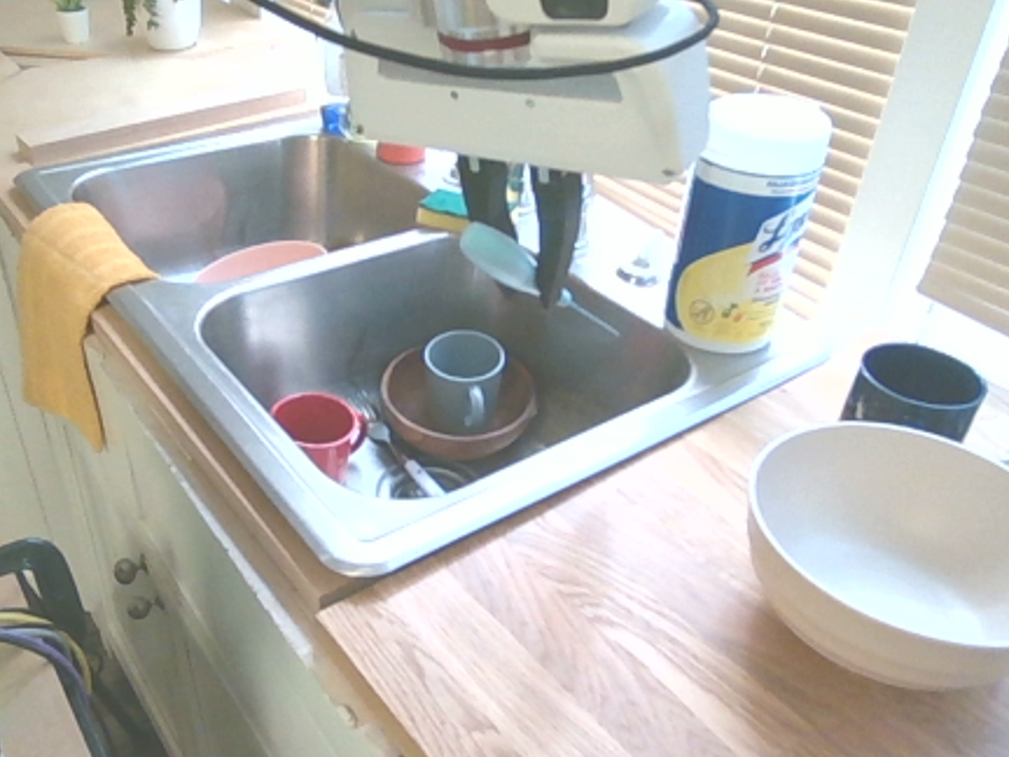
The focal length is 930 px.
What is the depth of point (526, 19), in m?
0.433
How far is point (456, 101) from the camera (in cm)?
49.1
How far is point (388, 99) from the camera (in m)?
0.521
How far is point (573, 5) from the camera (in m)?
0.397
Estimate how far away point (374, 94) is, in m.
0.526
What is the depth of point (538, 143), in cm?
47.4
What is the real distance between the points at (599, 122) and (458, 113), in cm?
8.4
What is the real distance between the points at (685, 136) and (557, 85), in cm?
6.5
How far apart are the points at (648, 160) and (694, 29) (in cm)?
5.9
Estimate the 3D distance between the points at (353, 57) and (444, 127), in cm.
6.6
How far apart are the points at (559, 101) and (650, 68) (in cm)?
5.6
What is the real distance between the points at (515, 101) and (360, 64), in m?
0.101
